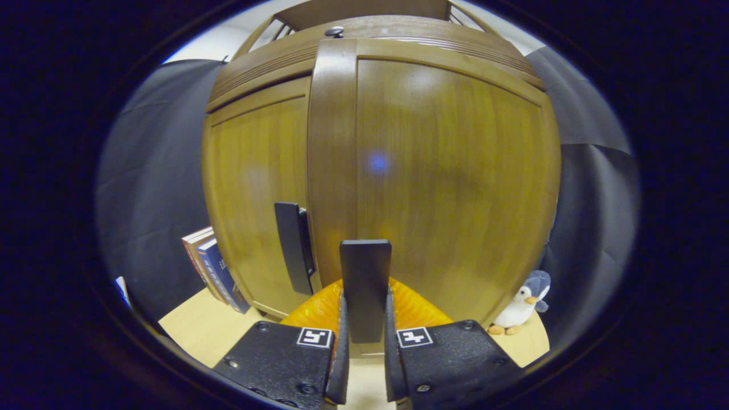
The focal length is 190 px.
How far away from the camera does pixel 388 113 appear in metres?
0.14

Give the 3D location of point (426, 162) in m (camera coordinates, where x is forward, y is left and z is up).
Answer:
(0.143, -0.051, 0.046)

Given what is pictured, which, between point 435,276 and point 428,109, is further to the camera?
point 435,276

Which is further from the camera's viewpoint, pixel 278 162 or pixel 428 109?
pixel 278 162

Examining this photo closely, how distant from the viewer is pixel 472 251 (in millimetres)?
157

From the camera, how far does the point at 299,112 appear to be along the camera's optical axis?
7.08 inches

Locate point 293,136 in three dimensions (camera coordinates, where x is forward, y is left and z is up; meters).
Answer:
(0.190, 0.088, 0.099)

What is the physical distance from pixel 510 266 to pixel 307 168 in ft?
0.84

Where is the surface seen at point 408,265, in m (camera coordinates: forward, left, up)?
(0.178, -0.044, -0.067)

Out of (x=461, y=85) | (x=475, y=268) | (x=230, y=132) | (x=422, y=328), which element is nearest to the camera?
(x=422, y=328)

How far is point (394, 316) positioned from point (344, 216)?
0.12m

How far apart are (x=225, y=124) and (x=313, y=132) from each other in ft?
0.65

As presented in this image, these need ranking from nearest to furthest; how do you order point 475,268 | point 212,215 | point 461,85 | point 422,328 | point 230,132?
point 422,328
point 461,85
point 475,268
point 230,132
point 212,215

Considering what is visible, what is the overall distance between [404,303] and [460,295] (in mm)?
132

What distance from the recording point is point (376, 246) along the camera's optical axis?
4.29 inches

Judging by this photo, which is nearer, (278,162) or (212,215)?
(278,162)

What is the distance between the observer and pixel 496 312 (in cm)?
17.8

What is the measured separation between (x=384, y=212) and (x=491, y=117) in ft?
0.47

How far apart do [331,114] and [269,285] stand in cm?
33.8

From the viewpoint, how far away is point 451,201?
148 mm

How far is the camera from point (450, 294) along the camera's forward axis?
0.18m

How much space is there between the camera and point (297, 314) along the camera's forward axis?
3.28 inches

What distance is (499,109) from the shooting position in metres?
0.11
